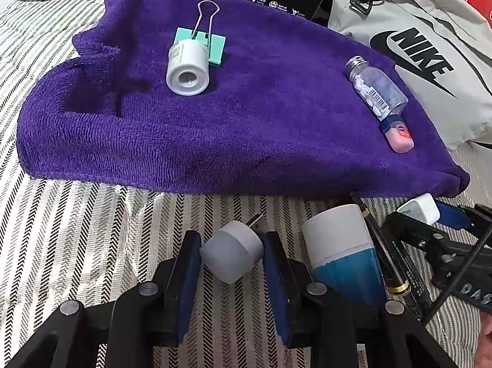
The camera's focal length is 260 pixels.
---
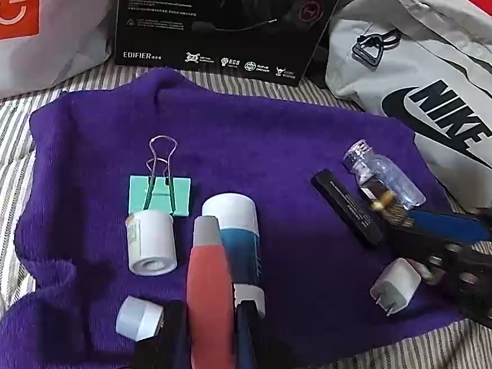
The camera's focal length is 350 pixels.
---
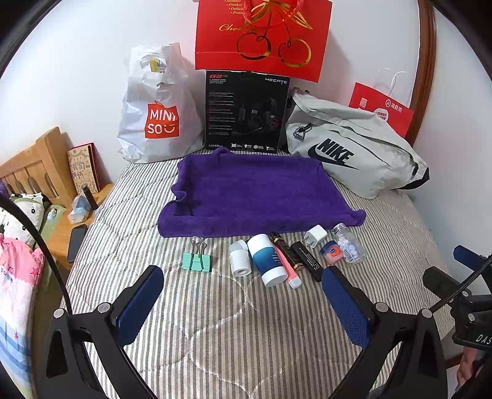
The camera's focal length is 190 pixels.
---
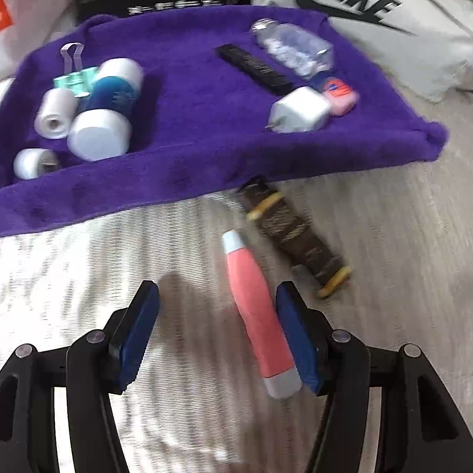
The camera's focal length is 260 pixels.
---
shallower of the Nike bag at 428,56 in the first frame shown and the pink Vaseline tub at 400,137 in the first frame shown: pink Vaseline tub
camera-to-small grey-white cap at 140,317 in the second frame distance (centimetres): 17.5
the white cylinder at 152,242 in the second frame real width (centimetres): 2.8
